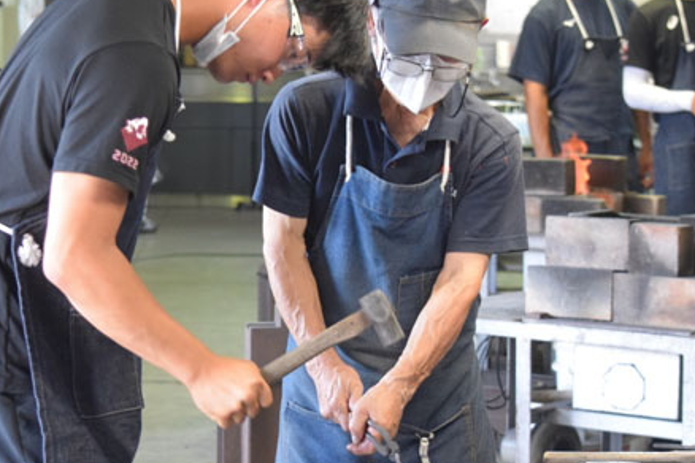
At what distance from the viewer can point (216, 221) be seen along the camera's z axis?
10953mm

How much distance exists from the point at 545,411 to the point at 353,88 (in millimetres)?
1283

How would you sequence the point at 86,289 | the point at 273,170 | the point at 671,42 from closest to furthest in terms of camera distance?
1. the point at 86,289
2. the point at 273,170
3. the point at 671,42

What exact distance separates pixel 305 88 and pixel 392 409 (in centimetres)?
53

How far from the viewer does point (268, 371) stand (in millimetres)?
1704

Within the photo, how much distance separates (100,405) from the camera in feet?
5.69

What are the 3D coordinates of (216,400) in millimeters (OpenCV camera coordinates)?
(-154, 198, 1572)

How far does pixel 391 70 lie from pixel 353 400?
1.68ft

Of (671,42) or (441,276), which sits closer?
(441,276)

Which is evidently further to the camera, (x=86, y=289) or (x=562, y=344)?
(x=562, y=344)

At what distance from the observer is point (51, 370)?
1.69 m

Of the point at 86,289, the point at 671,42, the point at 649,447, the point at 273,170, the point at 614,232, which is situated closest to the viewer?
the point at 86,289

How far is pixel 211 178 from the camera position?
464 inches

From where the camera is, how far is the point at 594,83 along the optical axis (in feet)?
15.0

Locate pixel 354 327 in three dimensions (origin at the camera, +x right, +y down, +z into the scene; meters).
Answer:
(0.01, 0.12, 1.72)

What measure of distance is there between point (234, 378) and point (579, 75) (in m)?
3.20

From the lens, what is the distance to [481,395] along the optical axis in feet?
7.53

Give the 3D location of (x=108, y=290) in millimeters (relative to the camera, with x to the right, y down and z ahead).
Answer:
(-271, 68, 1514)

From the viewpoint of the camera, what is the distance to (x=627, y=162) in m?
4.67

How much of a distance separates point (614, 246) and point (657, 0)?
64.9 inches

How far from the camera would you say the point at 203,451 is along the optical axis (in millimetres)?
4642

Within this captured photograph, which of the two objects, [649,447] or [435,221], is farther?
[649,447]

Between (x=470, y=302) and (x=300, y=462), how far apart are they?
1.21 feet
